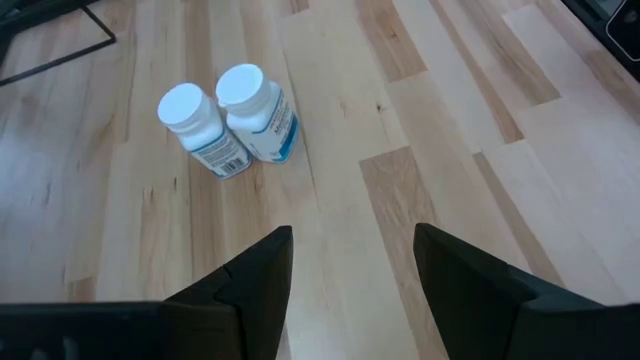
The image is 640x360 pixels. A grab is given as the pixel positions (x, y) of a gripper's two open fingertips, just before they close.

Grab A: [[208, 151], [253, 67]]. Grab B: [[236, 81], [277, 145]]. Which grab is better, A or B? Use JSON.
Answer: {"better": "B", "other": "blocked"}

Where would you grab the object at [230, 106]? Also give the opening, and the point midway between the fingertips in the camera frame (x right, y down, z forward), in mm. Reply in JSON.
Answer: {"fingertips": [[250, 158], [289, 69]], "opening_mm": 89, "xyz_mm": [-42, -59, 264]}

